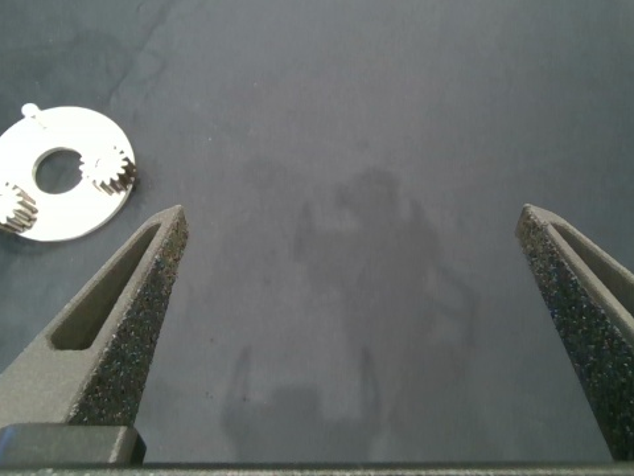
Who is nearer to the camera, the spot at pixel (464,57) or the spot at pixel (528,394)?
a) the spot at pixel (528,394)
b) the spot at pixel (464,57)
a
Out of the spot at pixel (74,217) and the spot at pixel (285,68), which one is the farther away?
a) the spot at pixel (74,217)
b) the spot at pixel (285,68)
b
Say the depth of the spot at pixel (422,205).
a) 29.5 in
b) 16.8 in
b
please estimate depth for the spot at pixel (69,421)
a) 2.5 in
b) 4.9 in
a
How far into the scene is the spot at pixel (151,172), counting from the camera?
a) 16.5 in
b) 10.9 in
c) 25.0 in
d) 37.8 in
a
